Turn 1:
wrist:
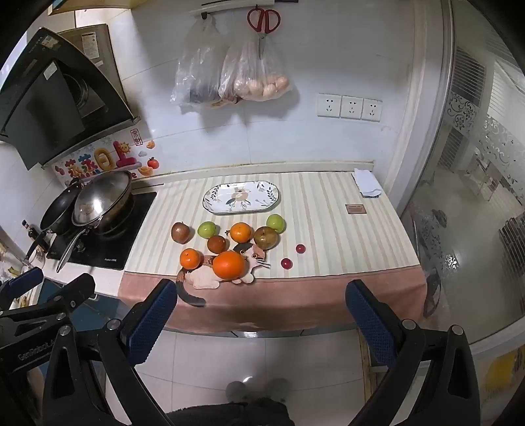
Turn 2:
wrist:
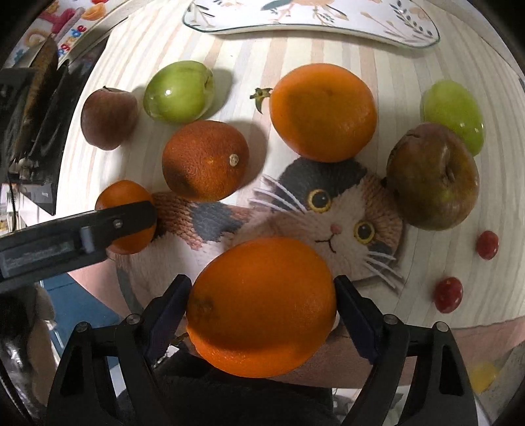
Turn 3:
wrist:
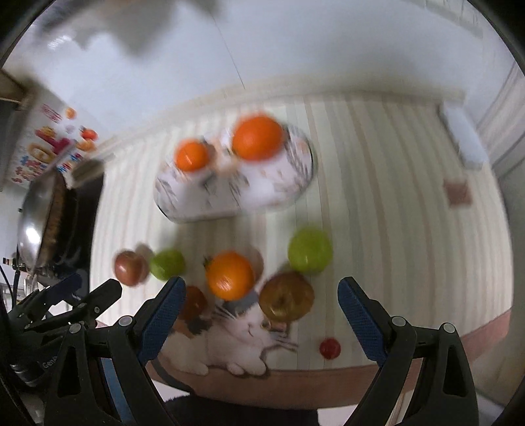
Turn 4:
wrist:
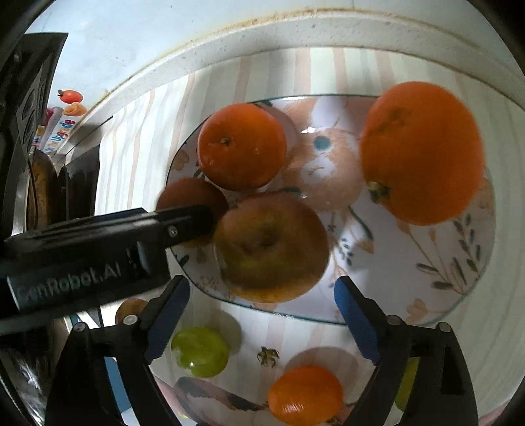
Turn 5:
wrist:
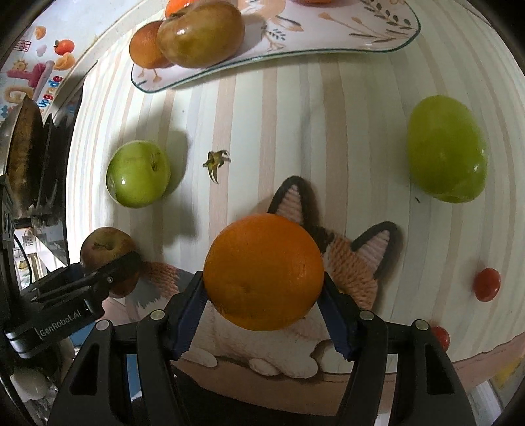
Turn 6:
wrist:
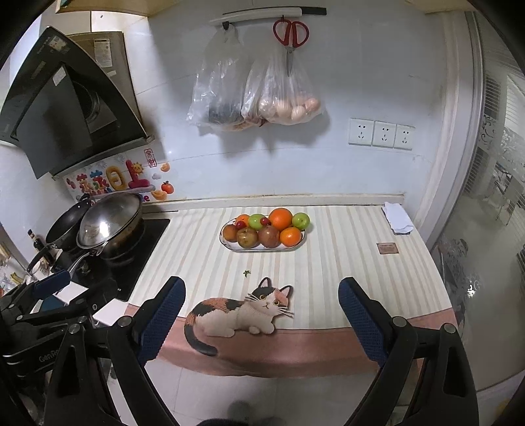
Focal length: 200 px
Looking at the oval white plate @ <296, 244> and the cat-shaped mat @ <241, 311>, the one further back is the oval white plate.
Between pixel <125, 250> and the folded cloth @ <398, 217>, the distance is 99 centimetres.
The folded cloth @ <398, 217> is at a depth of 63 centimetres.
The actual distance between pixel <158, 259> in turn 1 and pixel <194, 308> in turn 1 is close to 22 centimetres.
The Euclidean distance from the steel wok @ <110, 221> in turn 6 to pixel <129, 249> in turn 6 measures 12 centimetres.
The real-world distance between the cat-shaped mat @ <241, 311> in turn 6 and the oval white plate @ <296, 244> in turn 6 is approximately 25 centimetres.
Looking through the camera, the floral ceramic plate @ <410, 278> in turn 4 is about 11 centimetres away.
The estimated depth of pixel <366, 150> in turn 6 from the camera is 60 centimetres.
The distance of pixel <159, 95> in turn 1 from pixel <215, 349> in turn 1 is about 134 centimetres.
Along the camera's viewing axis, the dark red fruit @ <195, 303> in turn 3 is 25 centimetres out.
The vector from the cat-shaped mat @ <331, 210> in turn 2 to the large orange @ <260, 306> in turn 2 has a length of 8 centimetres.
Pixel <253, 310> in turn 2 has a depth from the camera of 8 centimetres.
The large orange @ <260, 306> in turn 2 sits 8 centimetres from the camera.
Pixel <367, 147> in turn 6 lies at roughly 59 centimetres from the camera.
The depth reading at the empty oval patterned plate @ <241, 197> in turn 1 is 74 centimetres.
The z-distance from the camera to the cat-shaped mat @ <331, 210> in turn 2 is 13 centimetres.
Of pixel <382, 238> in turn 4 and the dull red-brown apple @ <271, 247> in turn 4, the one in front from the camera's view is the dull red-brown apple @ <271, 247> in turn 4.
